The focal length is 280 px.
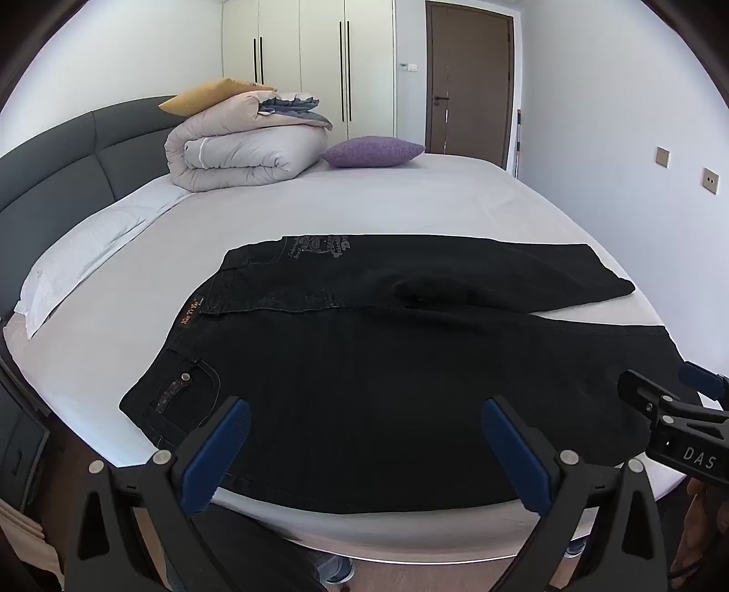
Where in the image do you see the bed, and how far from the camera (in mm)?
(387, 200), 765 mm

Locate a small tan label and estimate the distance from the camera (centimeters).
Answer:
[190,313], 34.1 centimeters

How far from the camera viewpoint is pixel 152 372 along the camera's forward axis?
25.4 centimetres

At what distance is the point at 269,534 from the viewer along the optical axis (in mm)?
172

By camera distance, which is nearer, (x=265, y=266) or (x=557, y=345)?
(x=557, y=345)

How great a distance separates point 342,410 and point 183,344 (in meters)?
0.215

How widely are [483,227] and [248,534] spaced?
70.7 centimetres

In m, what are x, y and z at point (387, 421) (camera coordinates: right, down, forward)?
(0.018, 0.092, 0.233)

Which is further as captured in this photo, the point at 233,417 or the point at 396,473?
the point at 396,473

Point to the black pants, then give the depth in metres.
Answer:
[387, 355], 0.291 metres

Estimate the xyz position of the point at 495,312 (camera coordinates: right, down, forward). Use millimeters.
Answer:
(168, -5, 337)

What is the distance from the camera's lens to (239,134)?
92.8cm

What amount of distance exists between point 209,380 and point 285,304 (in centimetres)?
13.8

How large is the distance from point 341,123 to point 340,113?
10.2 cm

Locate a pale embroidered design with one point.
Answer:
(318,246)

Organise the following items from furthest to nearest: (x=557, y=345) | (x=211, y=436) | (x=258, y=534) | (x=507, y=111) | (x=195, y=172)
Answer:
1. (x=507, y=111)
2. (x=195, y=172)
3. (x=557, y=345)
4. (x=258, y=534)
5. (x=211, y=436)

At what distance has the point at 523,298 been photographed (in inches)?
14.42

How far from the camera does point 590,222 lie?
4.630 feet

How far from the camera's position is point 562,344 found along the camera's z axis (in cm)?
28.8

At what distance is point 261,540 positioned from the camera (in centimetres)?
16.1

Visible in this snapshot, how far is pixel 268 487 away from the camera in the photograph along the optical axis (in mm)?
185
